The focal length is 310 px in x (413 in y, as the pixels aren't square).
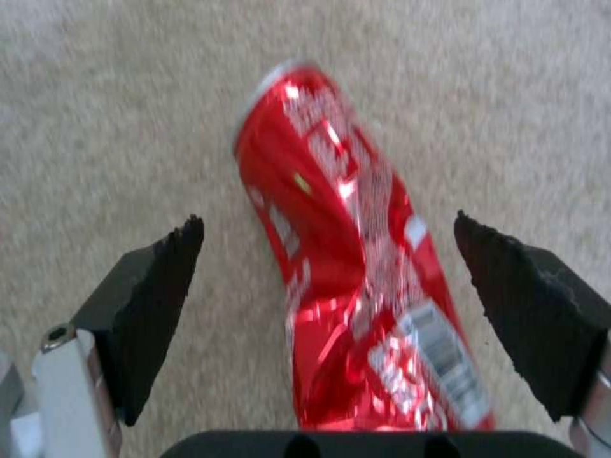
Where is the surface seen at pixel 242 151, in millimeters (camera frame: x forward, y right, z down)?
(130, -27, -25)

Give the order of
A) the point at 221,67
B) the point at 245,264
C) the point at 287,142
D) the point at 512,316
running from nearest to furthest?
the point at 512,316 → the point at 287,142 → the point at 245,264 → the point at 221,67

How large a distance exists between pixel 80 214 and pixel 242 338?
0.094m

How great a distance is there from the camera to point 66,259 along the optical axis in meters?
0.145

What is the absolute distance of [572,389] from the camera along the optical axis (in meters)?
0.074

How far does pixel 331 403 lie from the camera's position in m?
0.100

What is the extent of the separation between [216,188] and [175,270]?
0.071m

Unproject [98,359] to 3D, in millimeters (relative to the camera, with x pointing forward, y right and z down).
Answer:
(70, -47, 22)

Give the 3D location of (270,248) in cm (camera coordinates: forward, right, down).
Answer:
(15.9, -1.9, 0.7)

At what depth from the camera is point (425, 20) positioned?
8.69 inches

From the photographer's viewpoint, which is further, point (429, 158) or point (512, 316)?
point (429, 158)

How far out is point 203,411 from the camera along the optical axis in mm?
131

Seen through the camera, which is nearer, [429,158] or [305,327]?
[305,327]

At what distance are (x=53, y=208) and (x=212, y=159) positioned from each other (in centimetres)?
7.8

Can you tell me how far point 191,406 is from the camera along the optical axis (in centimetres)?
13.2

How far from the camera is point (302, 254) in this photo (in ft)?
0.415

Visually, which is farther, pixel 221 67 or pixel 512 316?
pixel 221 67

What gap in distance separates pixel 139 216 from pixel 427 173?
15.9 cm

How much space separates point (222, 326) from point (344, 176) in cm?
7.7

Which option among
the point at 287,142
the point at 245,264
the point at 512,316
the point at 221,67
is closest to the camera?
the point at 512,316

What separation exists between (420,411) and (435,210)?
0.101 meters

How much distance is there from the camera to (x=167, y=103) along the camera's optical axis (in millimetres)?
178

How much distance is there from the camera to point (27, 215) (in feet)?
0.491
